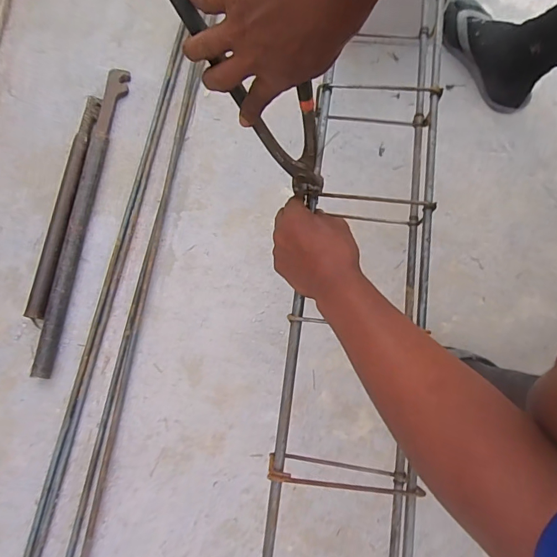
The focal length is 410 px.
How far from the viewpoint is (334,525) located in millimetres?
582

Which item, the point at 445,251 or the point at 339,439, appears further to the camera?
the point at 445,251

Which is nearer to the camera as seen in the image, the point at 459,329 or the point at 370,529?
the point at 370,529

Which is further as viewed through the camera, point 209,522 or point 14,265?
point 14,265

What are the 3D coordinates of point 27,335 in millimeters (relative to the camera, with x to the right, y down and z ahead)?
(-396, 90, 646)

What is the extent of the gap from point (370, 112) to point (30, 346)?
27.58 inches

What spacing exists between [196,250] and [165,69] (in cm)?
36.1

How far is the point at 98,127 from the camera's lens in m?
0.723

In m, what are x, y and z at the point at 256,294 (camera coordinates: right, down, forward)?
(-0.035, 0.026, 0.657)

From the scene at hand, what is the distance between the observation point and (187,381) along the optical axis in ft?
2.040

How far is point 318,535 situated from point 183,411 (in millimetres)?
259

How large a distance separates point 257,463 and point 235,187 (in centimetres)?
44.1

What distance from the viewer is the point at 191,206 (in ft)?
2.296

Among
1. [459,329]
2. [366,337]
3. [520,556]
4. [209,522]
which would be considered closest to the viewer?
[520,556]

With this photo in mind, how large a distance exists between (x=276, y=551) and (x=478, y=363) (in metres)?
0.383

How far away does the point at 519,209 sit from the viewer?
2.291ft

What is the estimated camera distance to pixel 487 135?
741 mm

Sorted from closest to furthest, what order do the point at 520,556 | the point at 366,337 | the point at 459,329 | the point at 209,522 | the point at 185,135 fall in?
1. the point at 520,556
2. the point at 366,337
3. the point at 209,522
4. the point at 459,329
5. the point at 185,135

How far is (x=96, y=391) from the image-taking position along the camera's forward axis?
62.0 cm

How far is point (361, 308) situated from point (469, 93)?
2.044 ft

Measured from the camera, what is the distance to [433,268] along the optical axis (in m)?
0.681

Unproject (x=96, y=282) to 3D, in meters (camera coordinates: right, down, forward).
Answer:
(-0.296, 0.007, 0.664)

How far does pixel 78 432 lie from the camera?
60.6 cm
